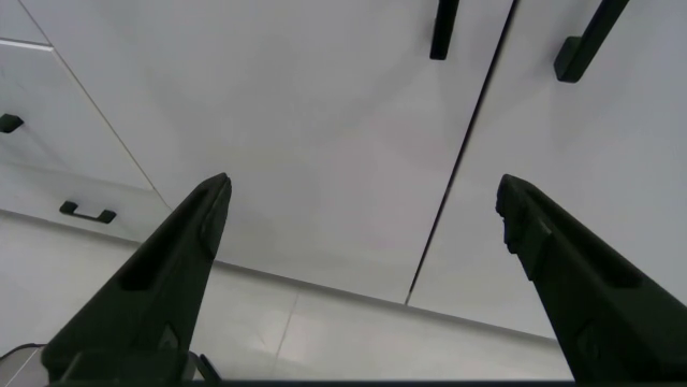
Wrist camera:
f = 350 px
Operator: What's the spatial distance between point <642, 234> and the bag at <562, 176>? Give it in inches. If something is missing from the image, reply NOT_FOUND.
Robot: NOT_FOUND
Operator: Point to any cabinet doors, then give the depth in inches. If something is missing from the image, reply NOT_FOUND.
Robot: <301, 128>, 12.9 inches
